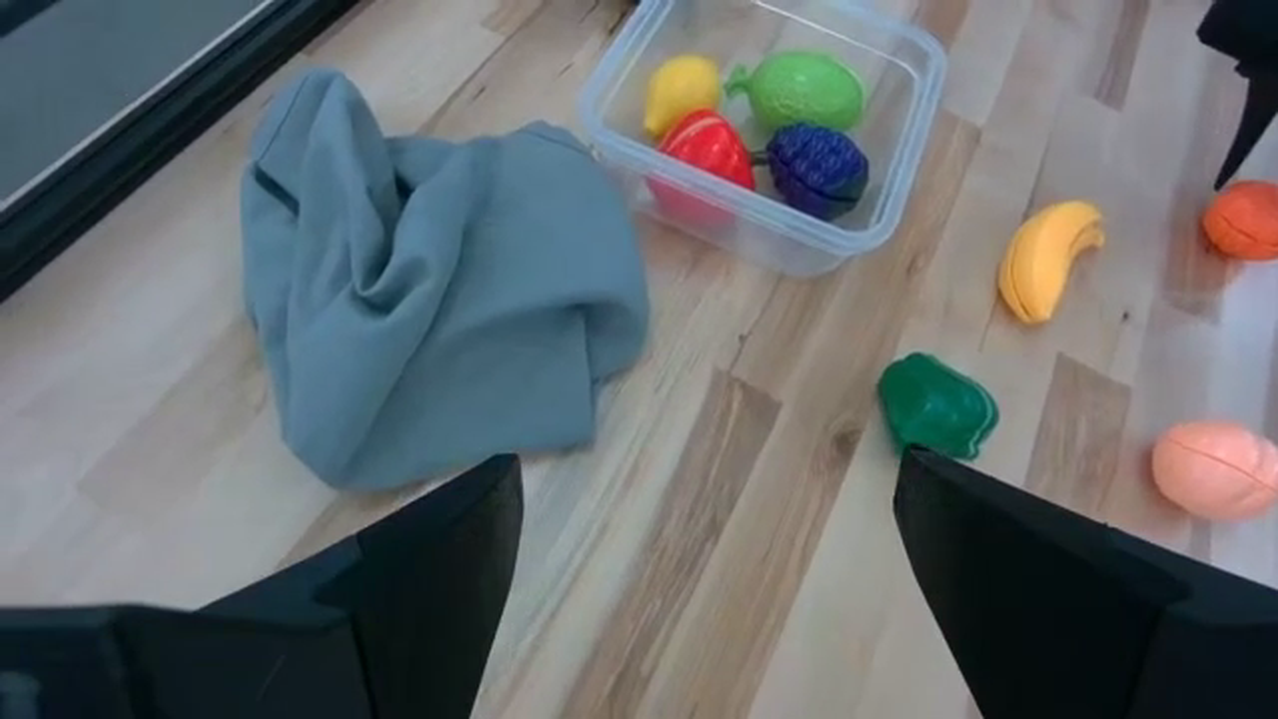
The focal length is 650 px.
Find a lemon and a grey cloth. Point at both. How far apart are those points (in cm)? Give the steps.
Lemon: pixel (681, 86), depth ≈ 36.8 cm
Grey cloth: pixel (446, 288), depth ≈ 28.7 cm
Offset across the image ≈ 16.6 cm
Depth offset = 36.8 − 28.7 = 8.1 cm
Total distance = √(offset across the image² + depth offset²) = √(16.6² + 8.1²) = 18.5 cm
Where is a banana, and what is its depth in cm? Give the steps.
Location: (1063, 230)
Edges: (1016, 233), (1070, 272)
Size in the image = √((1070 − 1016)² + (272 − 233)²) = 67 px
Physical size ≈ 3.6 cm
Depth = focal length × physical size ÷ size in the image = 650 × 3.6 ÷ 67 = 34.9 cm
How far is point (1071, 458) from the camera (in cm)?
34.9
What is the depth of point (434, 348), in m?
0.278
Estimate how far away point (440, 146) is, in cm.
34.9
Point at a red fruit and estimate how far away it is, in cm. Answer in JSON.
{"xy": [703, 142], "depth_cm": 33.8}
